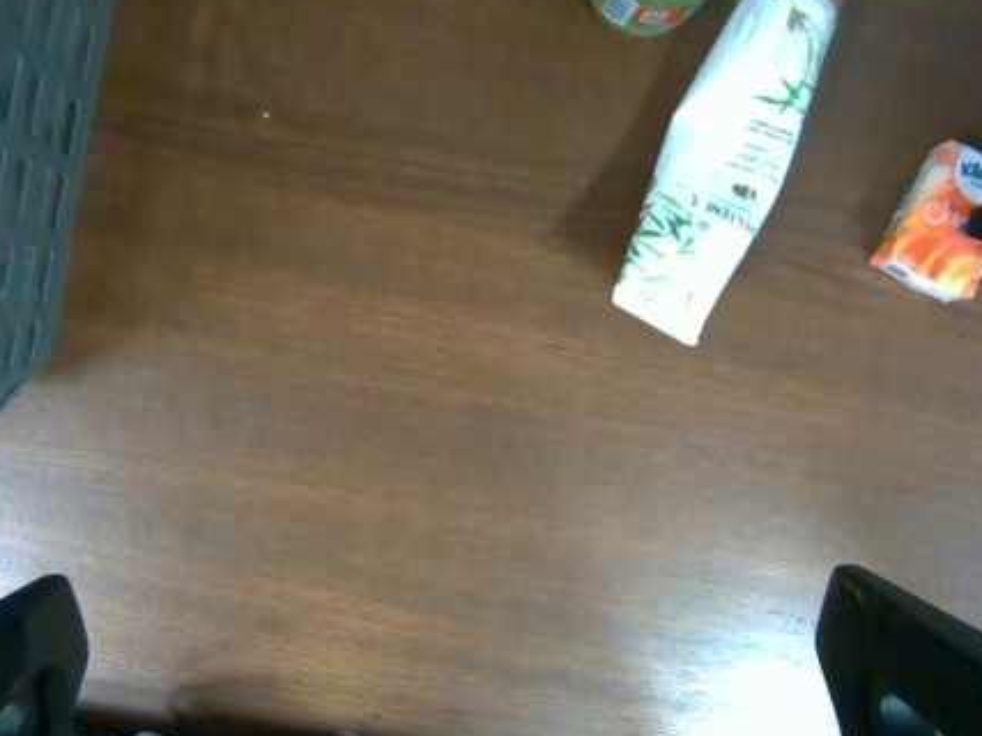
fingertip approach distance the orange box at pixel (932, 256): 31 cm.
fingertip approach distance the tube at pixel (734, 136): 33 cm.
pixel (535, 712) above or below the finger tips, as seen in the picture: Below.
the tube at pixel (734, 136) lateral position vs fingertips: 14 cm to the right.
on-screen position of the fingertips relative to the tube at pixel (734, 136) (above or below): Below.
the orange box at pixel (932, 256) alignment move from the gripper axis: 26 cm to the right / 6 cm down.
